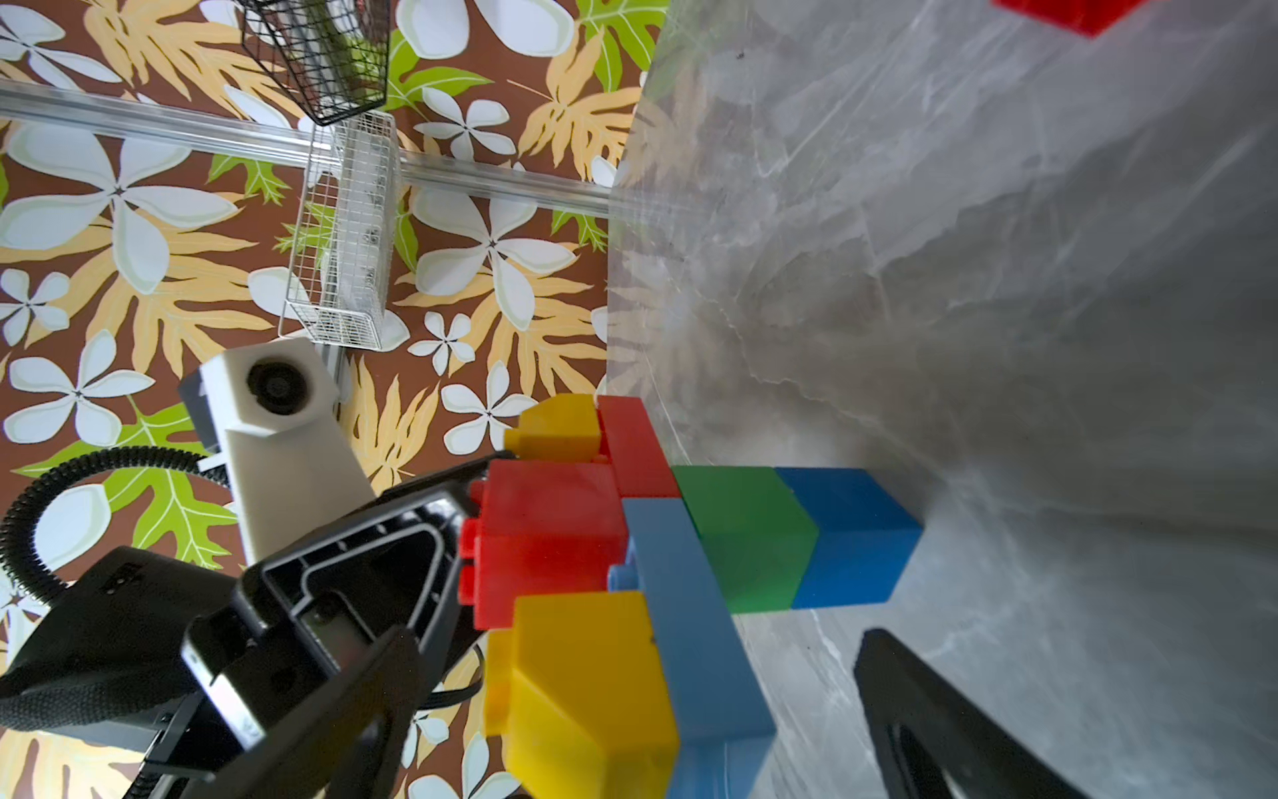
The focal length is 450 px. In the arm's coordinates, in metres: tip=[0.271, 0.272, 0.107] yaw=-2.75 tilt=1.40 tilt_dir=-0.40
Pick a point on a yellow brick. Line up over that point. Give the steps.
Yellow brick: pixel (556, 434)
Spot straight below the gripper: (639, 654)
Error right in the image ~ -0.057 m
Error up in the image ~ 0.057 m
Image right, in the arm's axes = (cos(yaw), sin(yaw)) = (cos(-2.75), sin(-2.75)) = (-0.924, -0.382)
Image up, in the arm's axes = (-sin(yaw), cos(yaw)) = (0.382, -0.924)
Move = error right * image right + error up * image up = -0.057 * (-0.924, -0.382) + 0.057 * (0.382, -0.924) = (0.074, -0.031) m
New position = tip + move = (0.271, 0.272) + (0.074, -0.031) = (0.345, 0.241) m
Length of the move = sqrt(0.074**2 + (-0.031)**2) = 0.080 m
Lined up already (within 0.02 m)? 0.080 >= 0.02, so no
